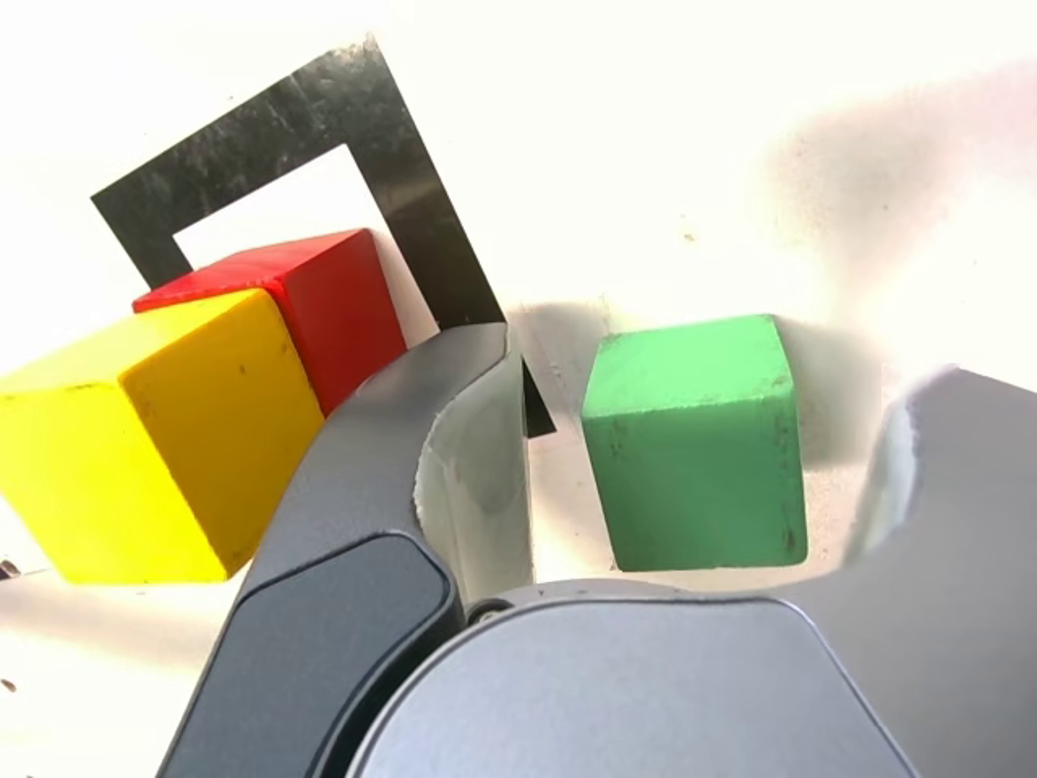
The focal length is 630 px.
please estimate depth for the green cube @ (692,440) 11.7 cm
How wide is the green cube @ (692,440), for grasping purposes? 3.8 cm
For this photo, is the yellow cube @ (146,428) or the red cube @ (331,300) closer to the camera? the yellow cube
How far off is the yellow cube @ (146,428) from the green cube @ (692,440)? 9.2 cm
